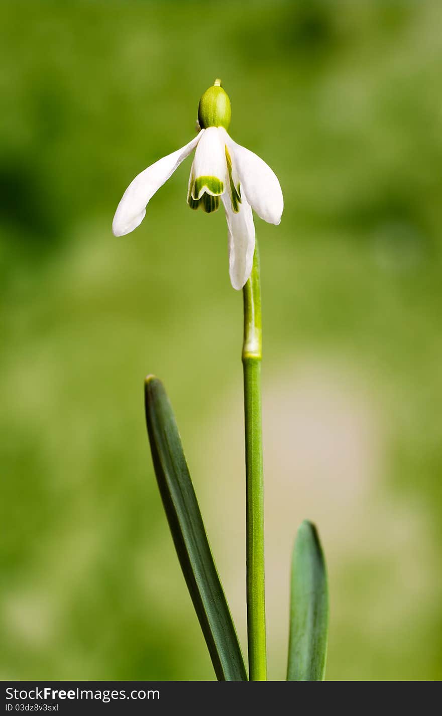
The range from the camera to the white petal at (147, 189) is 5.7 inches.
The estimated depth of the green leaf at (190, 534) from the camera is 6.2 inches.
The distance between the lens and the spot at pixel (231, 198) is 5.9 inches.
